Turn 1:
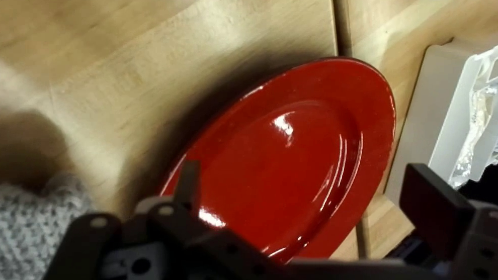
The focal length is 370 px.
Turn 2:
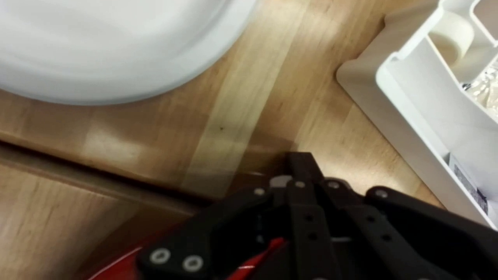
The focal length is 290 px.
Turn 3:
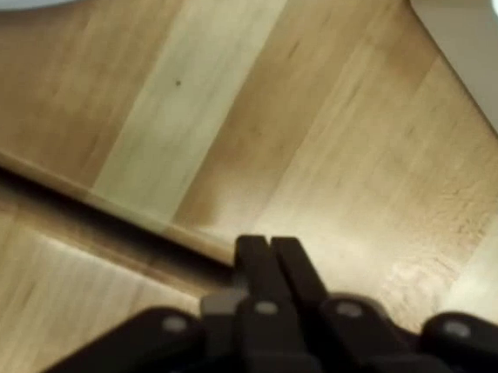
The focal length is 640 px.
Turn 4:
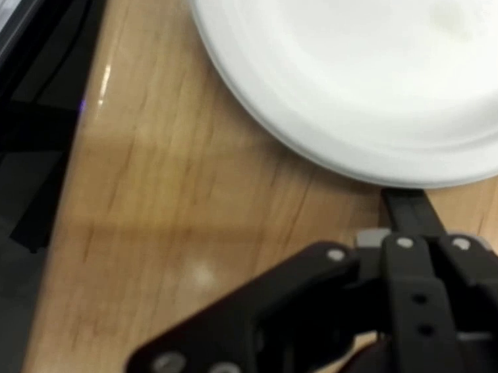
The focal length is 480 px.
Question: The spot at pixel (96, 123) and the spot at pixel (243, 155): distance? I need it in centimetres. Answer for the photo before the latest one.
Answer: 4.6 centimetres.

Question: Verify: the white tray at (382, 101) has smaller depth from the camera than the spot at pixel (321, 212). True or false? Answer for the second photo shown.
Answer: False.

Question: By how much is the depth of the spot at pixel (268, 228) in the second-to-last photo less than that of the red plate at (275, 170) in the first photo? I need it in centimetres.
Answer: 10.2 centimetres.

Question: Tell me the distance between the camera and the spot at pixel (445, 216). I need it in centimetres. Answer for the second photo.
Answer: 10.6 centimetres.

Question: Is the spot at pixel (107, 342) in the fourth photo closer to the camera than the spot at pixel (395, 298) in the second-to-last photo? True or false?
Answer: True.

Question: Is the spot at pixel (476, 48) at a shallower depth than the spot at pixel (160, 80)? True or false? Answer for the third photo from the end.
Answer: False.

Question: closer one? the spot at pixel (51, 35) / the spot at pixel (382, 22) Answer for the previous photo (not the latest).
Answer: The spot at pixel (51, 35).

